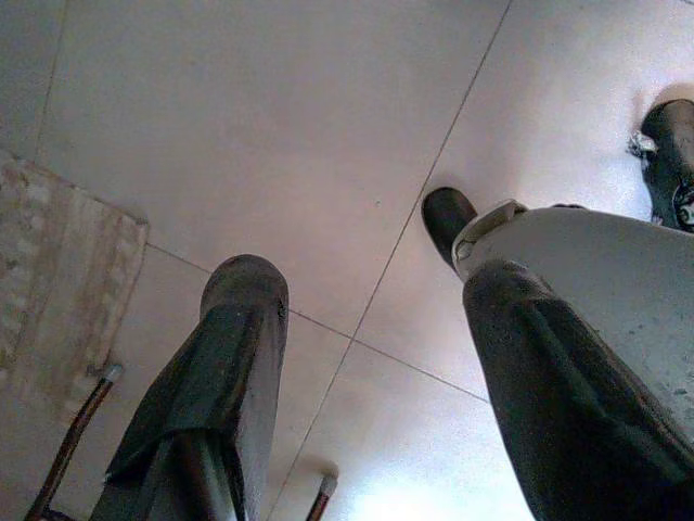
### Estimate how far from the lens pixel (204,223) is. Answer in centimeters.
64.8 centimetres

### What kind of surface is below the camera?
A pale tiled floor

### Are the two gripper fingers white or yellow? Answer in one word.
Black

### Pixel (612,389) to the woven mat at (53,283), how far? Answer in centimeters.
83.2 centimetres

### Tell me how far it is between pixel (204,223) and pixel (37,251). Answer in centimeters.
29.6 centimetres

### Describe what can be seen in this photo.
The camera looks down past two dark gripper fingers at a light floor with thin tile lines. A faded beige and brown mat lies at the left, and two thin brownish tubes with grey ends show near the bottom. On the right there is a large pale grey shape with a dark rounded tip beside it, and another dark object is at the upper right edge.

